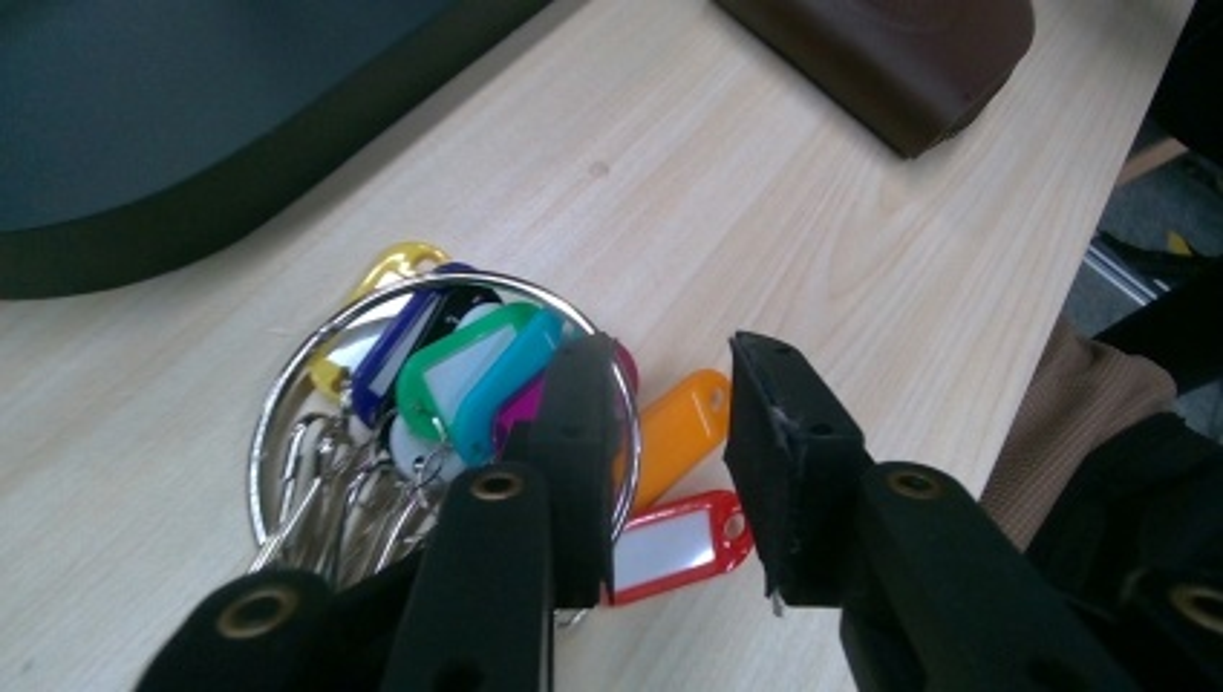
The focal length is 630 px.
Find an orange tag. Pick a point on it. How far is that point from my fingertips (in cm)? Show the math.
Where the fingertips would meet: at (665, 388), depth ≈ 11.4 cm
Orange tag: at (679, 433), depth ≈ 15.8 cm
Forward = object depth - fingertip depth = 15.8 - 11.4 = 4.4 cm
Right of the fingertips ≈ 0.7 cm
Down from the fingertips ≈ 1.5 cm
Distance = √(forward² + right² + down²) = √(4.4² + 0.7² + 1.5²) = 4.7 cm
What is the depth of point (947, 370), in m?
0.198
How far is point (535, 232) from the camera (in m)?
0.178
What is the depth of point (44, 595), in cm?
12.5
